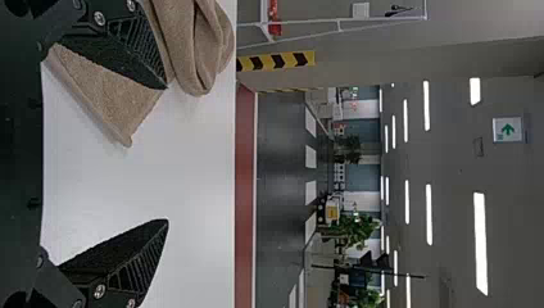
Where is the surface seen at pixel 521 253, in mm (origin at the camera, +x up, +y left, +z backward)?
(-994, -2424, -2732)

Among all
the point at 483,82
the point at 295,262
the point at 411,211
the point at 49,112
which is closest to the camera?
the point at 49,112

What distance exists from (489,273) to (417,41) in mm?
3038

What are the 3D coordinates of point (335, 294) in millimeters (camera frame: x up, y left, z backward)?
(-6527, -2733, -12761)

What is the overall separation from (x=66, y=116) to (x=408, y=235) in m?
9.08

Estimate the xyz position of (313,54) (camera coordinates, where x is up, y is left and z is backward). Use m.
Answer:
(0.791, -0.302, -2.239)

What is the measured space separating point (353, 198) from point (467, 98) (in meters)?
8.57

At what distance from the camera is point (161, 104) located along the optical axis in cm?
44.0

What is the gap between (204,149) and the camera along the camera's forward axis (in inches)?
22.32

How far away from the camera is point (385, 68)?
2.40m

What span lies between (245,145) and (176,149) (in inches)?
99.43

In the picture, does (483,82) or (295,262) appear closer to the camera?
(483,82)

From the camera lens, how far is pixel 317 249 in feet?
26.47

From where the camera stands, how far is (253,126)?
127.92 inches

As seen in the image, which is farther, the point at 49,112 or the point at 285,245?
the point at 285,245

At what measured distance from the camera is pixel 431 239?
567.4 centimetres

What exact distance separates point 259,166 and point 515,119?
8.687 feet

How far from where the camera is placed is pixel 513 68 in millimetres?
2338

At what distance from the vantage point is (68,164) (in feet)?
0.97

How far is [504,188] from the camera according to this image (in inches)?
117.95

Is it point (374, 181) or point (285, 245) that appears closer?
point (285, 245)

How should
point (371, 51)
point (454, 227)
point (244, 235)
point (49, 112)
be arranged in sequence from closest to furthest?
point (49, 112) < point (371, 51) < point (244, 235) < point (454, 227)

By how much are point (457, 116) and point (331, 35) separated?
10.758ft
